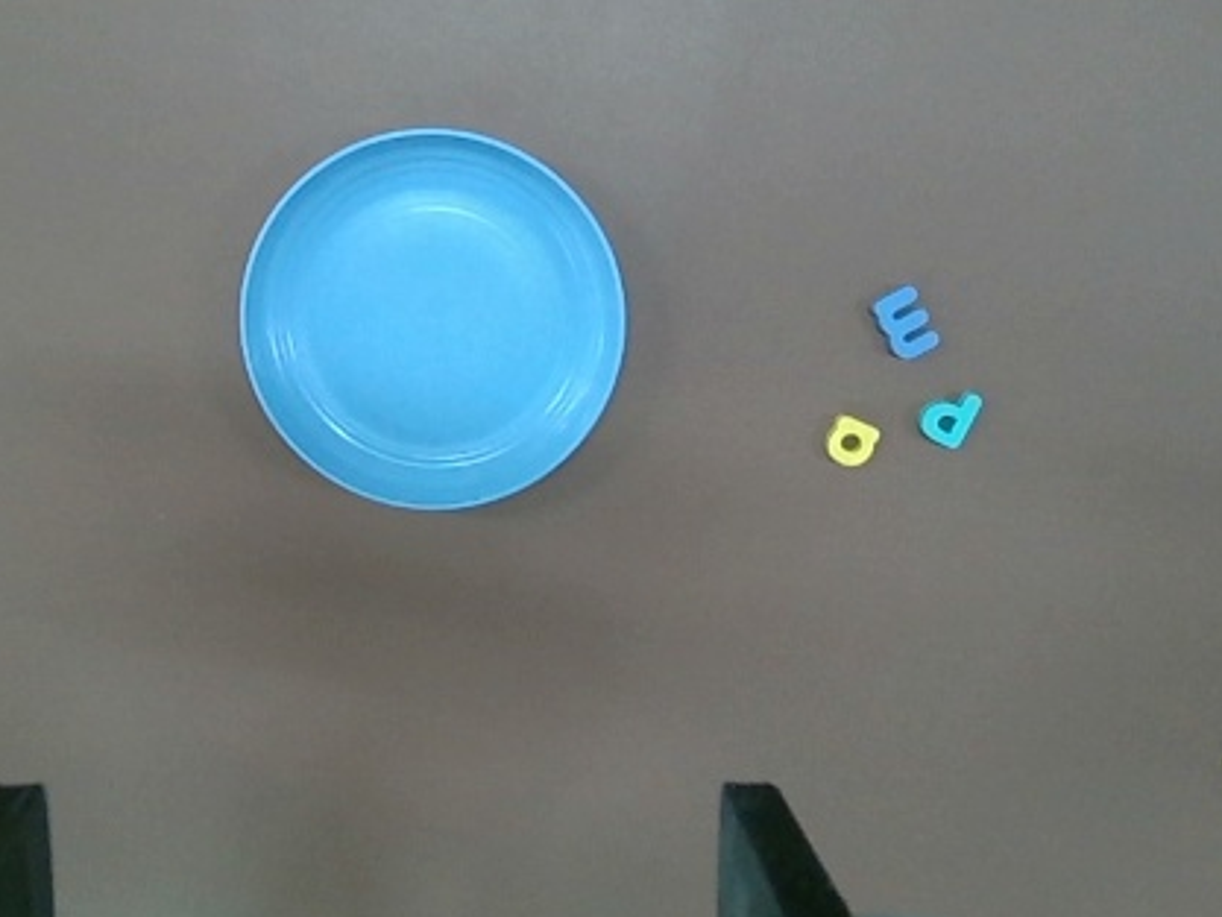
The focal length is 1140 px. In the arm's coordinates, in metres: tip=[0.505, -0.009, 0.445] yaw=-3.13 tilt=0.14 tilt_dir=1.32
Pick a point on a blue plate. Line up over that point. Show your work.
Blue plate: pixel (429, 317)
Going straight down, the gripper lands at: (471, 307)
Offset right in the image ≈ -0.022 m
Offset up in the image ≈ -0.006 m
Image right, in the arm's axes = (cos(yaw), sin(yaw)) = (cos(-3.13), sin(-3.13)) = (-1.000, -0.012)
Image up, in the arm's axes = (-sin(yaw), cos(yaw)) = (0.012, -1.000)
Move = offset right × image right + offset up × image up = -0.022 × (-1.000, -0.012) + (-0.006) × (0.012, -1.000) = (0.022, 0.006) m
Goal = tip + move = (0.505, -0.009) + (0.022, 0.006) = (0.527, -0.003) m
Length of the move = √(0.022² + 0.006²) = 0.023 m
Lined up to begin with (within 0.02 m)? 0.023 ≥ 0.02, so no
